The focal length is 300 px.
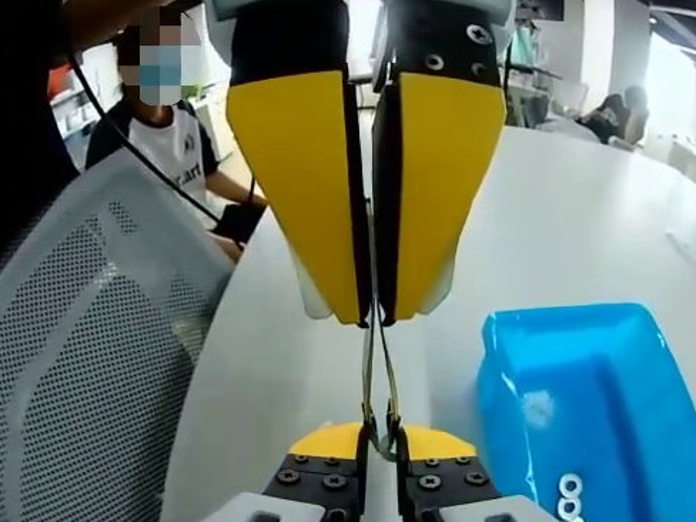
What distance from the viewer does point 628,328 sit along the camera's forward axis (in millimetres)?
124

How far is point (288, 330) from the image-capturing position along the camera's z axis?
0.210 metres

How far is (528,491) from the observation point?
0.235 feet

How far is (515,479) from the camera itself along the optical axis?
0.278 feet

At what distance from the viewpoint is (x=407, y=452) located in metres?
0.077

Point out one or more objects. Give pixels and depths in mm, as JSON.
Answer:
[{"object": "seated person", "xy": [170, 134], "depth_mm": 608}]

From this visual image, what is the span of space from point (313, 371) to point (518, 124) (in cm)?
239.9

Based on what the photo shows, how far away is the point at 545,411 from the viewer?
13.2 centimetres

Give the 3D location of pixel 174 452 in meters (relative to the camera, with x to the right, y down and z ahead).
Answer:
(-0.115, 0.115, 0.139)

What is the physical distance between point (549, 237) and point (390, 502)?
11.14 inches

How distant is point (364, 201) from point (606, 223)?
394 mm

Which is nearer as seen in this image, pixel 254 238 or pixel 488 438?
pixel 488 438

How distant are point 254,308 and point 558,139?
0.746 metres

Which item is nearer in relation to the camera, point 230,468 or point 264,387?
point 230,468

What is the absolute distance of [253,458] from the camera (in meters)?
0.138

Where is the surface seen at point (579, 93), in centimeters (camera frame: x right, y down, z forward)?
(236.3, -190.8, 213.9)

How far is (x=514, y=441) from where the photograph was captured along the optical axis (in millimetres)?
93

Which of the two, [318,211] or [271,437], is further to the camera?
[271,437]
